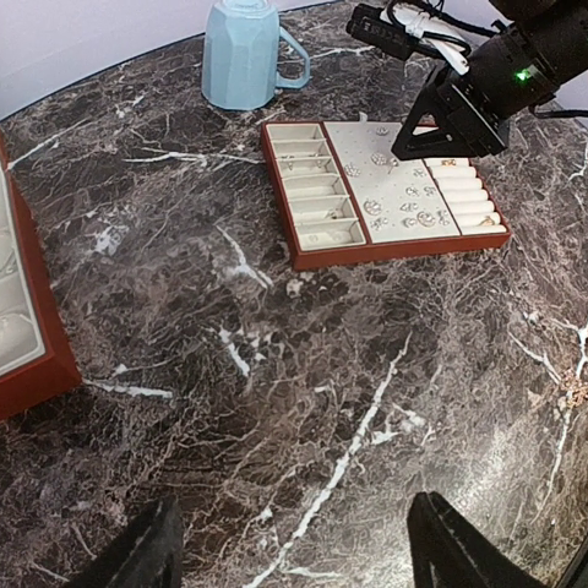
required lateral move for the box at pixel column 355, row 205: right
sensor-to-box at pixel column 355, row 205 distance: 13.6 in
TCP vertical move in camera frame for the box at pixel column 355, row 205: up
